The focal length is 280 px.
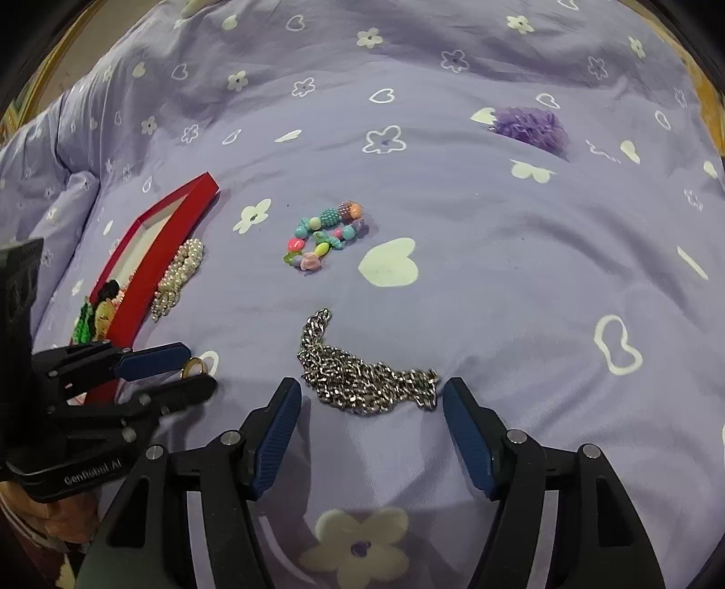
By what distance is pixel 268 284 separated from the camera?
0.580 feet

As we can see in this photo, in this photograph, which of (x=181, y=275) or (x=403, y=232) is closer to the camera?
(x=403, y=232)

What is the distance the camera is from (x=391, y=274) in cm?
15.7

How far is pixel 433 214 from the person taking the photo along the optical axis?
0.17m

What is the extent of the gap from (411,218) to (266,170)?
0.19 metres

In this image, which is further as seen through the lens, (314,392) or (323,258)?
(323,258)

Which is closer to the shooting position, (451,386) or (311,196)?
(451,386)

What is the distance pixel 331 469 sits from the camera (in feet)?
0.33

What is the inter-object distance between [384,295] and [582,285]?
114 mm

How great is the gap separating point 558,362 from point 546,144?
0.672 ft

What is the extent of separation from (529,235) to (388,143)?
0.17 m

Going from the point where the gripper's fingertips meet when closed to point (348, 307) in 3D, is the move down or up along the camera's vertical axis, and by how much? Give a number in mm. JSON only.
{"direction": "up", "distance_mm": 38}

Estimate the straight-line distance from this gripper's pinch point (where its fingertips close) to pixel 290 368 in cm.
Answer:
4.4

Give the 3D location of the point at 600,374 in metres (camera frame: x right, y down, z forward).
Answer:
(0.108, 0.030, 0.094)

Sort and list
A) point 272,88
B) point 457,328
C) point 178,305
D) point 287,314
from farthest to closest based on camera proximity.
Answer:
point 272,88 → point 178,305 → point 287,314 → point 457,328

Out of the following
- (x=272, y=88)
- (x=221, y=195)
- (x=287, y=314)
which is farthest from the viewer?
(x=272, y=88)

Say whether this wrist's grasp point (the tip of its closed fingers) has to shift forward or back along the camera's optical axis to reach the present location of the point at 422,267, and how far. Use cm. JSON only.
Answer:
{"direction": "forward", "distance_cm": 2.4}

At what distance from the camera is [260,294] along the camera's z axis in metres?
0.17

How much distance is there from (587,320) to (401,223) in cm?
12.8

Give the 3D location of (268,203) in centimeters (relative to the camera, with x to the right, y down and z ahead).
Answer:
(-9.1, -9.7, 22.8)

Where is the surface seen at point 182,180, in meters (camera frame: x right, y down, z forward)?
(-0.313, -0.220, 0.356)

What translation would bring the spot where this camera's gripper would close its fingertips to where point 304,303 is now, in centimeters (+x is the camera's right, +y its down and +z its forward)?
(-3.9, -4.1, 3.2)

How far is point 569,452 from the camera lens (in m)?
0.06

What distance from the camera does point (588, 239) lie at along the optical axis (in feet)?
0.42

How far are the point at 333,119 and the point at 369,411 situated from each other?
335 millimetres

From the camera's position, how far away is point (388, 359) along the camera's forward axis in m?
0.13

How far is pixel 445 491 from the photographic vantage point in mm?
85
